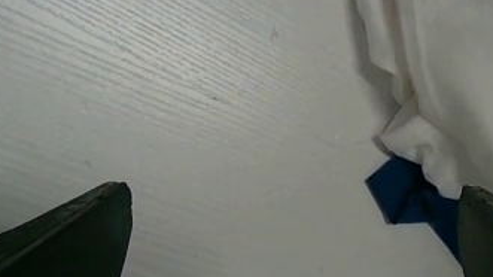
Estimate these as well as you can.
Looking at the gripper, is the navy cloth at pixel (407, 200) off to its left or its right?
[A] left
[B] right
B
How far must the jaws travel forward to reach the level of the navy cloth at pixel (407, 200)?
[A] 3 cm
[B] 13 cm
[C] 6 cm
B
